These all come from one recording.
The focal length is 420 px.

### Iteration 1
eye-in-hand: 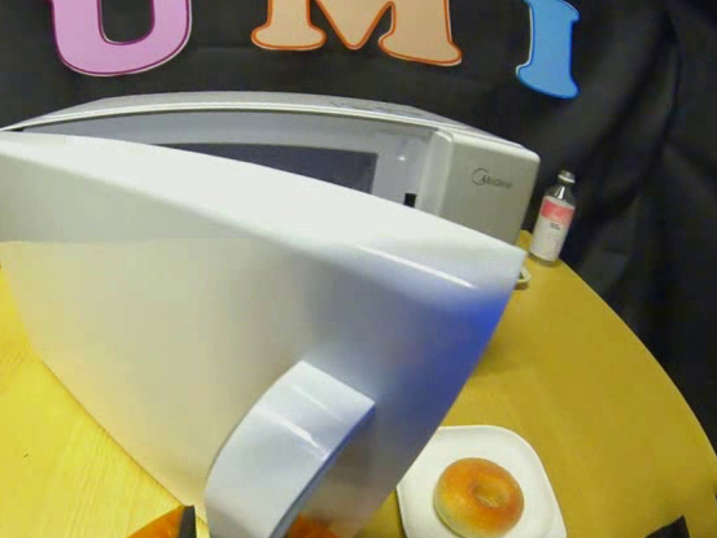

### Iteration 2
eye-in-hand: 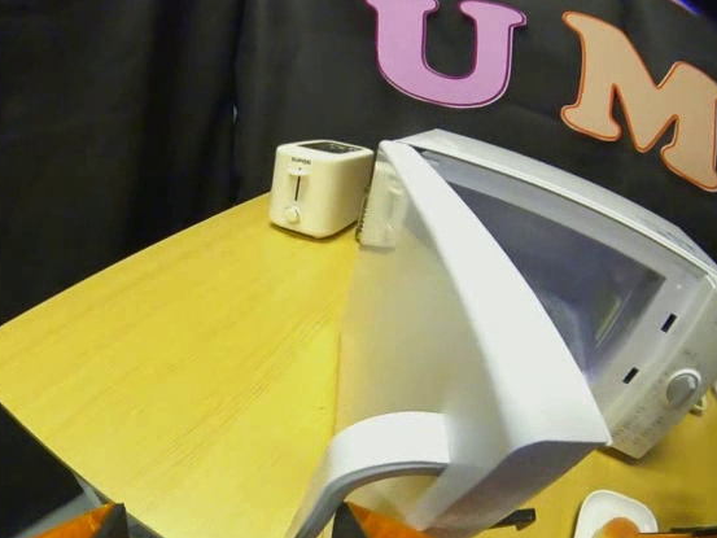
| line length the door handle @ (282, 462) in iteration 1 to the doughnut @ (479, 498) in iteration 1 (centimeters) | 23.0 |
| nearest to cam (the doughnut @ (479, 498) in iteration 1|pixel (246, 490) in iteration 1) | pixel (246, 490) in iteration 1 |
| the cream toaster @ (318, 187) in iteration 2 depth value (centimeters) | 65.7 |
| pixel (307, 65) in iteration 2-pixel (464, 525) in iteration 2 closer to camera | pixel (464, 525) in iteration 2 |
